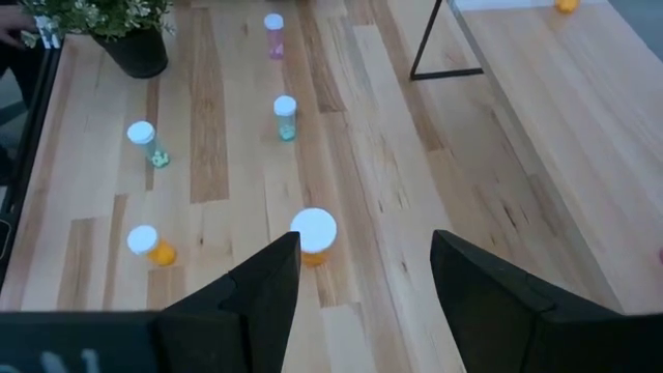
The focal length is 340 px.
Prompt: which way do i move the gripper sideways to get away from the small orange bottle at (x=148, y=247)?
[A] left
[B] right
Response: [B] right

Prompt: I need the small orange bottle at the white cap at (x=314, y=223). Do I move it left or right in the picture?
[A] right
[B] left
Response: [A] right

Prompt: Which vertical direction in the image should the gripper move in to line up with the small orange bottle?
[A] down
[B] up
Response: [A] down

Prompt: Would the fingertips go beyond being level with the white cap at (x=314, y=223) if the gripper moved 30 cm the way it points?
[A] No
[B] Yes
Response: [B] Yes

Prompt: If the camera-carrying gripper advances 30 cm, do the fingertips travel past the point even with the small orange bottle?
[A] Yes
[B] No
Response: [A] Yes

